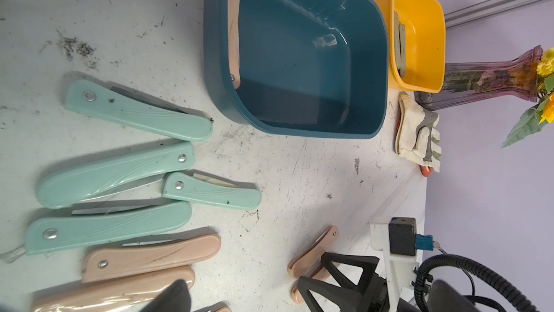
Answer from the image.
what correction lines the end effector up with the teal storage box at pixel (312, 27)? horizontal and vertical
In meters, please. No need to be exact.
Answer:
0.00 meters left; 0.09 meters up
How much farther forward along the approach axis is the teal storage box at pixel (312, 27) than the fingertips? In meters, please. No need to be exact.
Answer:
0.29 meters
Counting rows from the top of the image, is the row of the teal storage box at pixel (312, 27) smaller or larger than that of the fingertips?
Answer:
smaller
